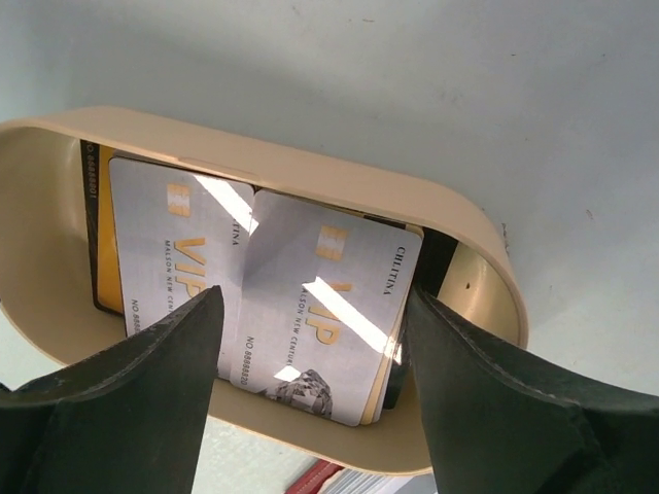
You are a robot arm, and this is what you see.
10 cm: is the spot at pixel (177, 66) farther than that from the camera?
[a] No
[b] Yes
[b] Yes

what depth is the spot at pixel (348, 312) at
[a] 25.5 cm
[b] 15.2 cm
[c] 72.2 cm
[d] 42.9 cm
[b] 15.2 cm

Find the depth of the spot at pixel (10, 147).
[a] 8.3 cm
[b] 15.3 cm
[b] 15.3 cm

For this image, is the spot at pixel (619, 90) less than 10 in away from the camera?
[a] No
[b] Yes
[b] Yes

